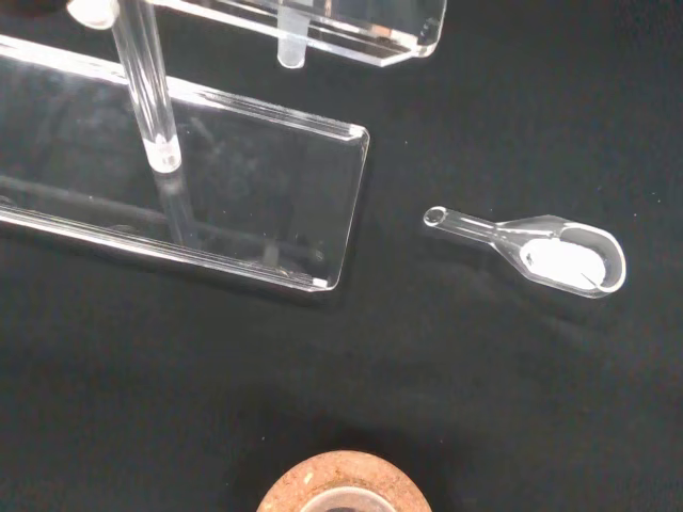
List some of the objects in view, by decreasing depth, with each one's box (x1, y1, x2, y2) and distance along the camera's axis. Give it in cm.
- clear glass weighing scoop: [424, 206, 626, 299]; 34.4 cm
- brown cork ring: [258, 451, 431, 512]; 27.2 cm
- clear glass test tube: [112, 0, 181, 173]; 22.9 cm

